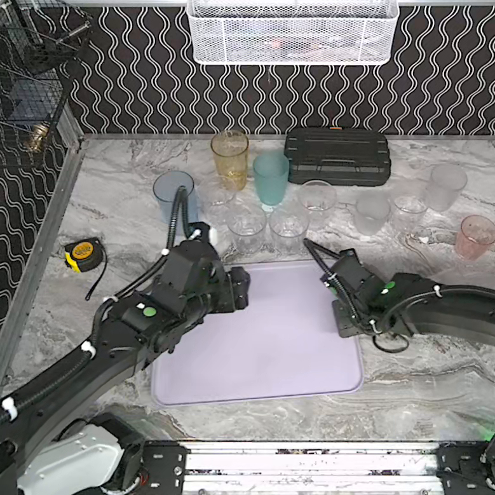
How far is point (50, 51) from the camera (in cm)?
92.1
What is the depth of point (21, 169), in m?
1.022
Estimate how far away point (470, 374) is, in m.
0.857
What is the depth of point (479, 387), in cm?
84.5
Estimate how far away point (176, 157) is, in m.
1.180
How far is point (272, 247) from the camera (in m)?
1.019
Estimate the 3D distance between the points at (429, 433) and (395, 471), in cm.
8.4
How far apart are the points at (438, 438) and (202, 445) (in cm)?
39.4
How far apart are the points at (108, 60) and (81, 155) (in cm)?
26.0
